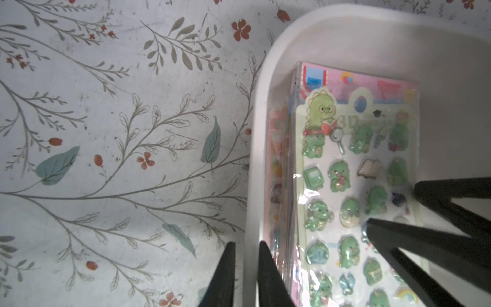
With respect to the fingers, the green dinosaur sticker sheet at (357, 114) is located on the right.
Depth-wise, along the approach, the green dinosaur sticker sheet lies in front of the fingers by 5.1 centimeters.
